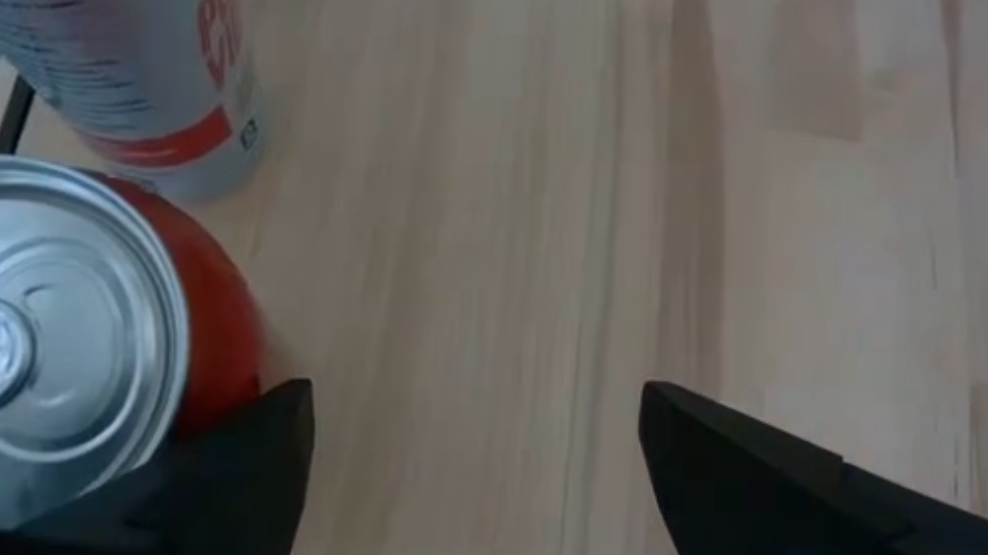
The side of the gripper that the can at (110,14) is on is the left.
